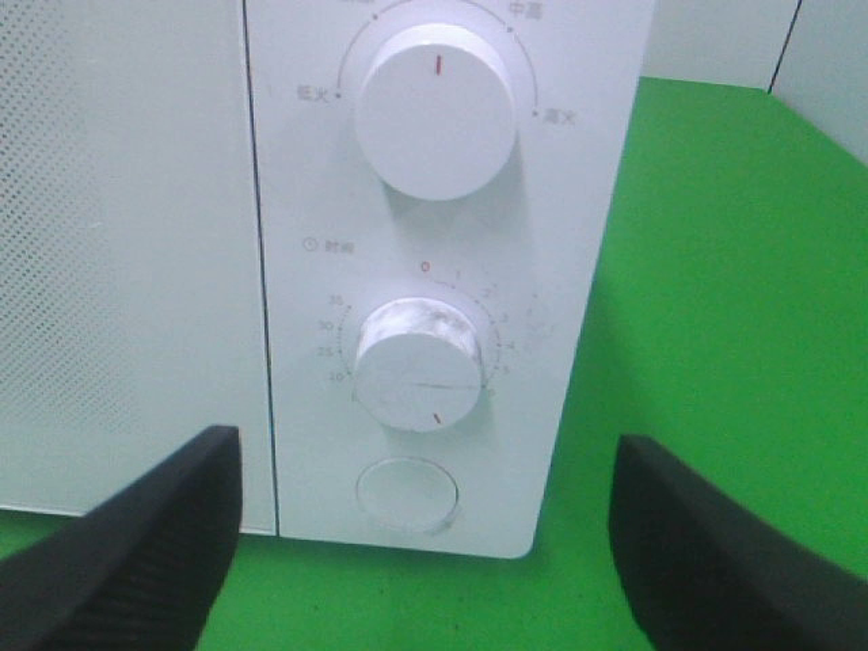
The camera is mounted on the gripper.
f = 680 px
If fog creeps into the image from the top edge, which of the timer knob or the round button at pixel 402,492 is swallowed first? the timer knob
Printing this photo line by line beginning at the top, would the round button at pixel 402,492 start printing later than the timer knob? yes
